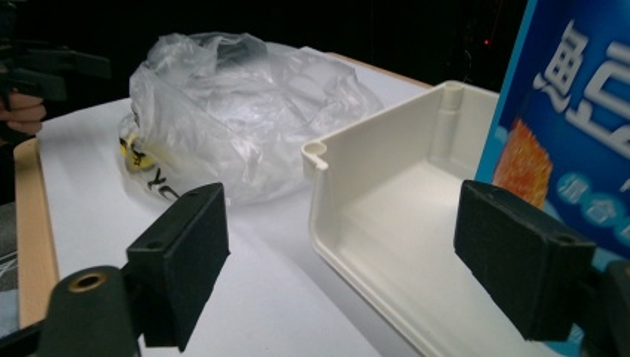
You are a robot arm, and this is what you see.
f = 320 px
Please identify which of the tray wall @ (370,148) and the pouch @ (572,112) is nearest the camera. pouch
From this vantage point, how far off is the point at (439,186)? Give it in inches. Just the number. 12.7
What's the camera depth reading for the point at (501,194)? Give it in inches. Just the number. 3.4
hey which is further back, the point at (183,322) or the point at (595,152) point at (595,152)
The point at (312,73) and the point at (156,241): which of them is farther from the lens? point at (312,73)
